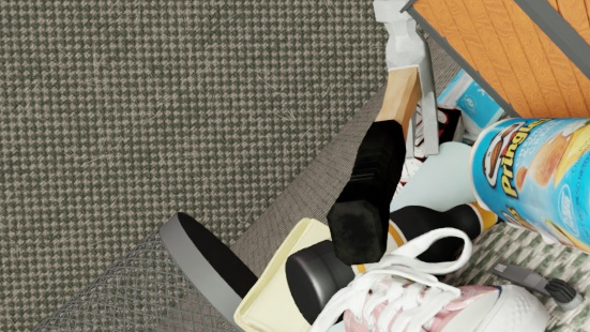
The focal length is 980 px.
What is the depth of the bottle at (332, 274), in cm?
73.2
